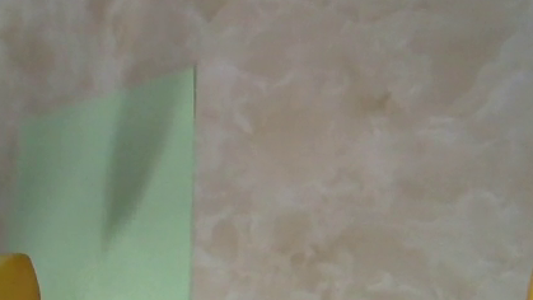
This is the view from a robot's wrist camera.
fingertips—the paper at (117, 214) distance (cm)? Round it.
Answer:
roughly 27cm
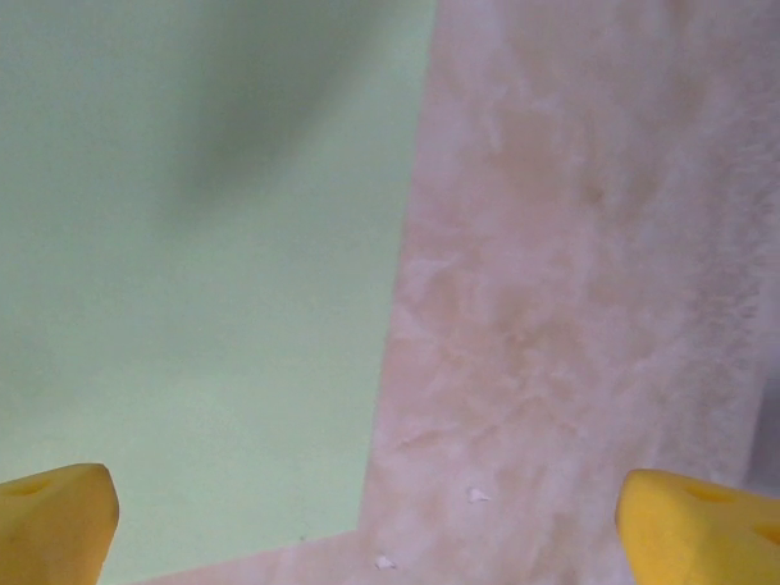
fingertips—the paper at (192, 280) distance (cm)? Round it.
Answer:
roughly 7cm
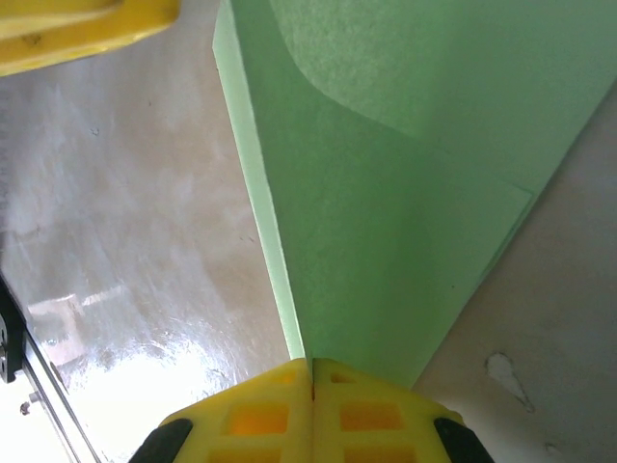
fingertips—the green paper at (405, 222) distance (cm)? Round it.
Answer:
roughly 4cm
